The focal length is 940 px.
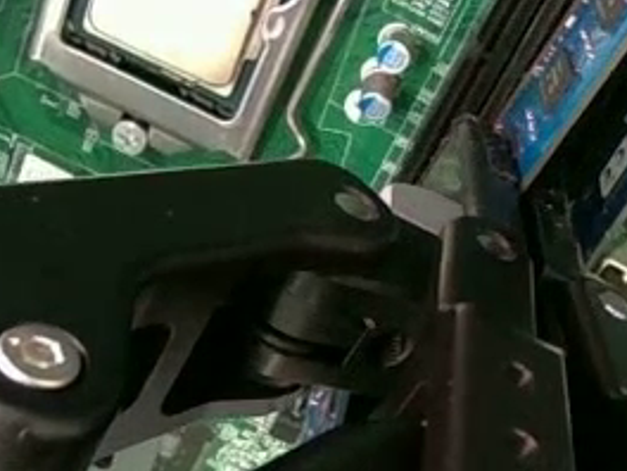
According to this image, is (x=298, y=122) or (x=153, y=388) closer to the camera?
(x=153, y=388)

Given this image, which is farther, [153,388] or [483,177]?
[483,177]

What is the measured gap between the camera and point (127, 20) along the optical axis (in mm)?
178

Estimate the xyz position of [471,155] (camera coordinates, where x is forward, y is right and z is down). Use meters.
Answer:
(0.155, 0.026, -0.013)

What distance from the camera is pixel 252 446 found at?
0.23 m

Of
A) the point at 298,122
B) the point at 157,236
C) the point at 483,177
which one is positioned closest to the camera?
the point at 157,236

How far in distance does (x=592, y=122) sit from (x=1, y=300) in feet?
0.38

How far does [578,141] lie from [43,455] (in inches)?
4.76

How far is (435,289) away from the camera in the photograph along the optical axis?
0.376ft

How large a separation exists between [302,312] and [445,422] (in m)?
0.03

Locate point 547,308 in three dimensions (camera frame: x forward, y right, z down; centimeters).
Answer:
(12.8, 3.2, 1.0)

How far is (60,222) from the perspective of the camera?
9.5 centimetres

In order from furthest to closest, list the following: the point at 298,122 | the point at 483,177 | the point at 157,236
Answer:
the point at 298,122 > the point at 483,177 > the point at 157,236

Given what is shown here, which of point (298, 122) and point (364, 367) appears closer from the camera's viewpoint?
point (364, 367)

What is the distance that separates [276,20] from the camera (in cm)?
17.3

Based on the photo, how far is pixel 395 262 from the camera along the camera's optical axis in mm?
119

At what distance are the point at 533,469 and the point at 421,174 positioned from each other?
0.347 ft

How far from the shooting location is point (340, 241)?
11.1 centimetres

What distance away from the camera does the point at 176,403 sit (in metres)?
0.11

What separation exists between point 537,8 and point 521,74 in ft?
0.04

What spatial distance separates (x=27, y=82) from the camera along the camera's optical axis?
195 mm

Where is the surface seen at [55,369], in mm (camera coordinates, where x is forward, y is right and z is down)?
(79, -21, 11)

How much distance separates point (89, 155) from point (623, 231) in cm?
11.0
